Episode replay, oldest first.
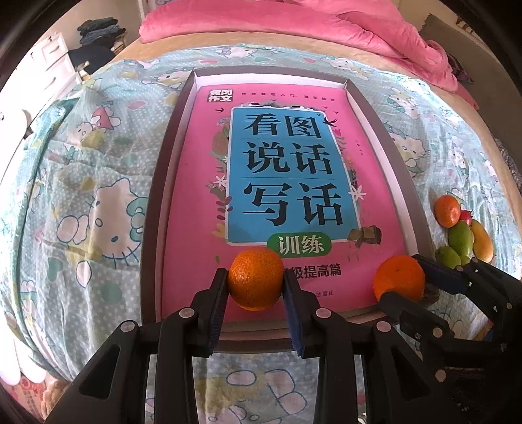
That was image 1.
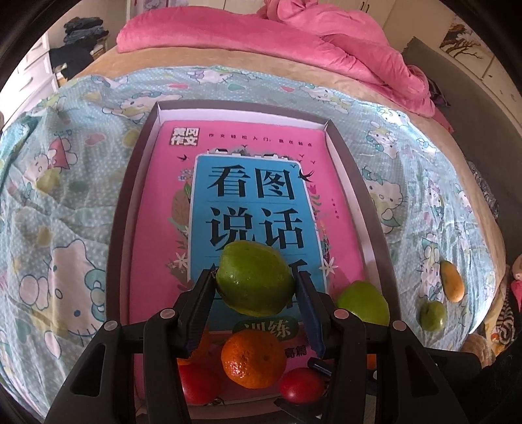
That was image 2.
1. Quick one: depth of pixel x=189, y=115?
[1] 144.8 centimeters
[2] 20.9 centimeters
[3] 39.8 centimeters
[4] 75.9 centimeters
[2]
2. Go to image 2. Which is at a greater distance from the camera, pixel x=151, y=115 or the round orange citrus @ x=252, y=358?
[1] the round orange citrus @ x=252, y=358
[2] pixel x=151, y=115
[2]
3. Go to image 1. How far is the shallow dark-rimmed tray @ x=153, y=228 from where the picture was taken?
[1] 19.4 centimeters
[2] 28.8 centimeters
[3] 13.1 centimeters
[3]
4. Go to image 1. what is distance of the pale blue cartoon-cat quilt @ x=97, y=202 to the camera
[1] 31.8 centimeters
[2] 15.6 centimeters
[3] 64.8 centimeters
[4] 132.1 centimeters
[2]
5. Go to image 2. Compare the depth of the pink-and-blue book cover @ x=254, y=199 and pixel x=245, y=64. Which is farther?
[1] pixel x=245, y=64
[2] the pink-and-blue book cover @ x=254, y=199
[1]
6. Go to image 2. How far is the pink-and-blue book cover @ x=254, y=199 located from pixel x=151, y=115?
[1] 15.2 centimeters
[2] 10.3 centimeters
[1]
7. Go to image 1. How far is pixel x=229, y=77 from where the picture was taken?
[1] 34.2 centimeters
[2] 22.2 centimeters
[2]
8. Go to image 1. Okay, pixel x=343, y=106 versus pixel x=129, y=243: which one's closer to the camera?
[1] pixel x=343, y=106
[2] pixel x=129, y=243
[2]
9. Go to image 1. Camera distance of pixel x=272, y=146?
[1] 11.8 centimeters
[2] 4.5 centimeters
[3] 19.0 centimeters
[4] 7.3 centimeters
[3]
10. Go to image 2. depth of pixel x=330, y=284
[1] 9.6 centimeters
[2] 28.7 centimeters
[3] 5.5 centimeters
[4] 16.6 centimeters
[4]
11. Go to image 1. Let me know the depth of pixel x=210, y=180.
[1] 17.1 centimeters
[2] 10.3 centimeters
[1]
